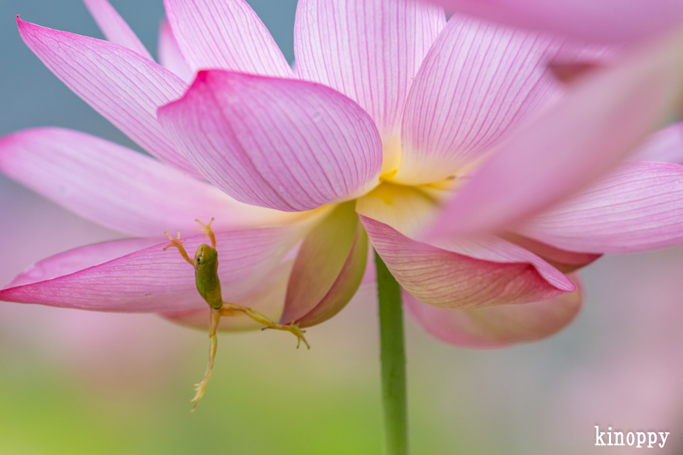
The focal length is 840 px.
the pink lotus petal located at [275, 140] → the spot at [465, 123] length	7 centimetres
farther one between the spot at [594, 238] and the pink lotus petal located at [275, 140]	the spot at [594, 238]
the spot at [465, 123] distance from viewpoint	29 centimetres
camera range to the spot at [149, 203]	36 centimetres
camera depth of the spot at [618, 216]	31 centimetres
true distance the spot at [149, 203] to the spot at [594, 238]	18 centimetres
